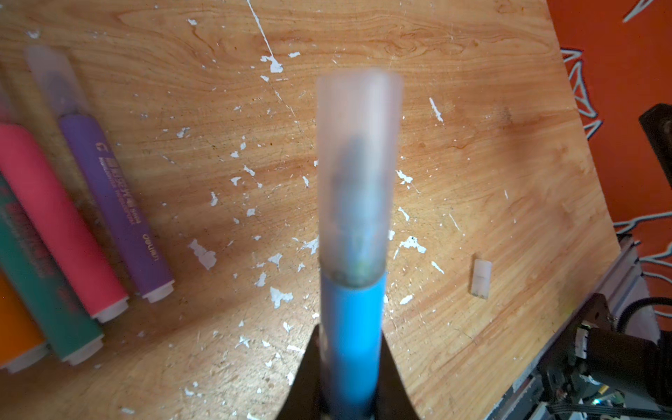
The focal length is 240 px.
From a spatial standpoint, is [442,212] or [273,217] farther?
[442,212]

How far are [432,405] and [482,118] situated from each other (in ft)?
0.978

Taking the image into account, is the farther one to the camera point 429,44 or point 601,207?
point 601,207

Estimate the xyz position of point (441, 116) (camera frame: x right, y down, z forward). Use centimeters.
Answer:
(11.1, -8.9, 26.4)

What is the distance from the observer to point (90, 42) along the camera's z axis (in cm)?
13.8

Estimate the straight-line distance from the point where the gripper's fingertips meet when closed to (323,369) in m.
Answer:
0.041

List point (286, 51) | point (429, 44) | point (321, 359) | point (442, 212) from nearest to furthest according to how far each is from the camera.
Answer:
1. point (321, 359)
2. point (286, 51)
3. point (442, 212)
4. point (429, 44)

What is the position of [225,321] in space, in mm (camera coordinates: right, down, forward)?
(-74, 71, 149)

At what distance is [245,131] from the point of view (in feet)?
0.556

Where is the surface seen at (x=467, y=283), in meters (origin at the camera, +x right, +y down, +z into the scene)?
(0.132, 0.080, 0.248)

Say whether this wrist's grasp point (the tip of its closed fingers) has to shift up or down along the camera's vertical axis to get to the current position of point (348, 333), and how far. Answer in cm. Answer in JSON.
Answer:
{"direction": "up", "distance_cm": 2.5}

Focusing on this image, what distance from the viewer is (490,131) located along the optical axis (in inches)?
11.88

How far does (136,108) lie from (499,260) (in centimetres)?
35.7

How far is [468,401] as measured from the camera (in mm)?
227

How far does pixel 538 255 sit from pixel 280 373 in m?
0.341

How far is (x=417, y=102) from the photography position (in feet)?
0.821

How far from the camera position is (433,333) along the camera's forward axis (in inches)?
8.67

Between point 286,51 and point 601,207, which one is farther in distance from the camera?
point 601,207

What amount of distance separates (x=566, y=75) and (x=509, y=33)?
0.569ft

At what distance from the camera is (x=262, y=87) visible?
0.589 ft

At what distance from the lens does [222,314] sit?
0.489ft

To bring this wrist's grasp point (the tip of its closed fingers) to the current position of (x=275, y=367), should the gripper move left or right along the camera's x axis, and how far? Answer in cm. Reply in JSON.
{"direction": "left", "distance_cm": 4.4}

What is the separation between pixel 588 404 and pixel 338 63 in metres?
0.520

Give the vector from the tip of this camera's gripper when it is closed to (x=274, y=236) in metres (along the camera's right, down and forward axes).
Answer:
(-0.047, -0.028, 0.075)

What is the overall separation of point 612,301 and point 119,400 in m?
0.615

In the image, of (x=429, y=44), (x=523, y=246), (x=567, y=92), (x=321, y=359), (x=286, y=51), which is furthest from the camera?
(x=567, y=92)

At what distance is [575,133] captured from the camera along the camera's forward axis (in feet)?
1.361
